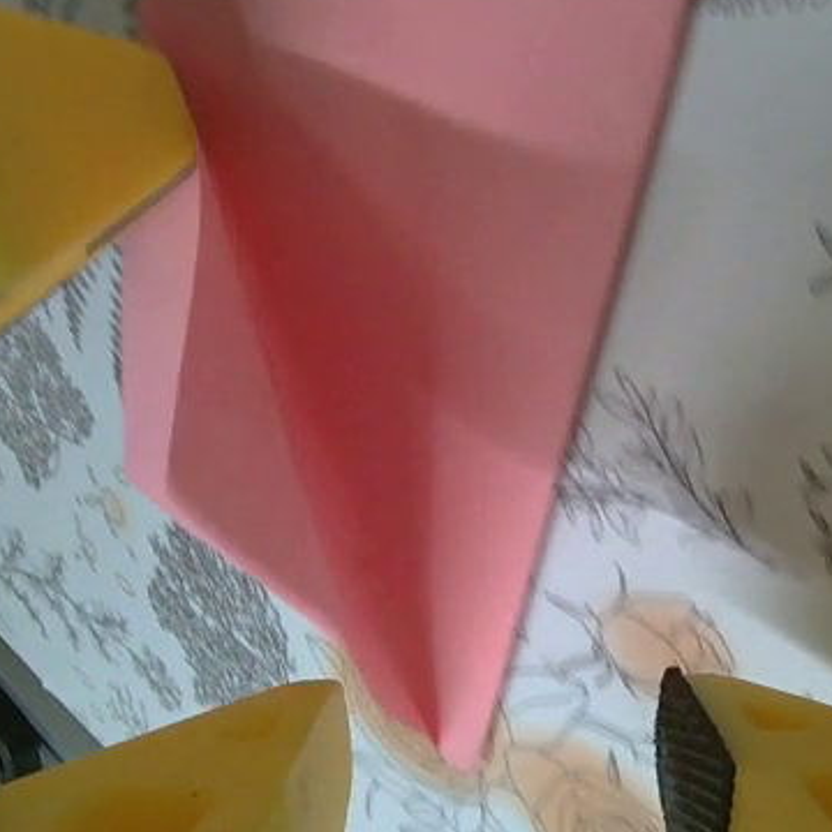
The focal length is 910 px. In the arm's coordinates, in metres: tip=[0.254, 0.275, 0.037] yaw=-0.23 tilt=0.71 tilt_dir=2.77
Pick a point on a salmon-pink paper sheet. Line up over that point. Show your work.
Salmon-pink paper sheet: pixel (417, 19)
Spot straight below the gripper: (651, 595)
Offset right in the picture ≈ -0.036 m
Offset up in the picture ≈ 0.069 m
Picture right, in the arm's axes = (cos(yaw), sin(yaw)) = (cos(-0.23), sin(-0.23)) = (0.974, -0.228)
Picture up, in the arm's axes = (-sin(yaw), cos(yaw)) = (0.228, 0.974)
Move = offset right × picture right + offset up × picture up = -0.036 × (0.974, -0.228) + 0.069 × (0.228, 0.974) = (-0.019, 0.075) m
New position = tip + move = (0.254, 0.275) + (-0.019, 0.075) = (0.235, 0.350) m
Length of the move = √((-0.019)² + 0.075²) = 0.077 m
Lined up already (within 0.02 m)? 0.077 ≥ 0.02, so no
